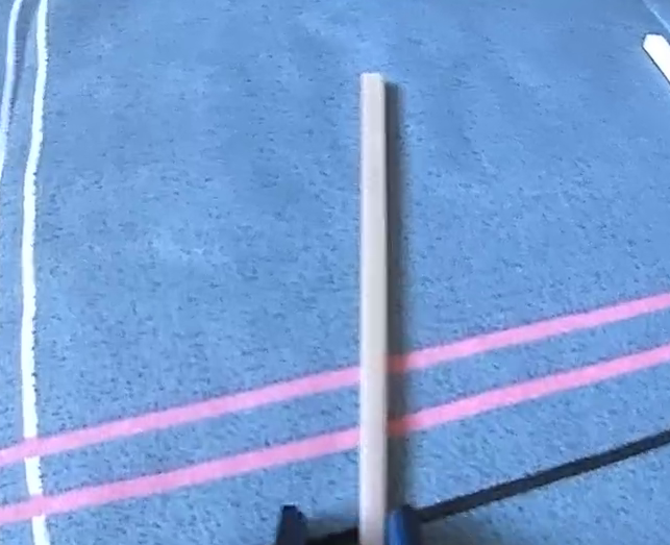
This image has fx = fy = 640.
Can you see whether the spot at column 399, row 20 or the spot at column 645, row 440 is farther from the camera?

the spot at column 399, row 20

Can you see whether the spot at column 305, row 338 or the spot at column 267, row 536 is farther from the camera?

the spot at column 305, row 338

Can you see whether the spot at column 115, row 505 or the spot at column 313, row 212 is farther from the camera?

the spot at column 313, row 212

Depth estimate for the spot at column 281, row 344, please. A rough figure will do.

15cm

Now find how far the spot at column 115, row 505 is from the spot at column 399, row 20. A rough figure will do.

19cm

